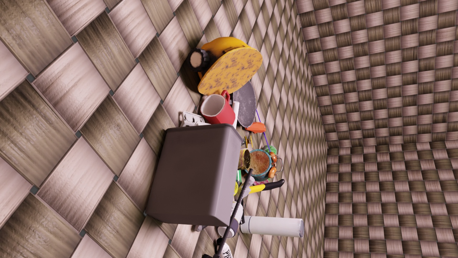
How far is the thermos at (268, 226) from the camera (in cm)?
121.3
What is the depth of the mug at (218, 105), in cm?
105.2
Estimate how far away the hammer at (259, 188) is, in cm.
122.9
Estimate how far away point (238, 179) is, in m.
1.208
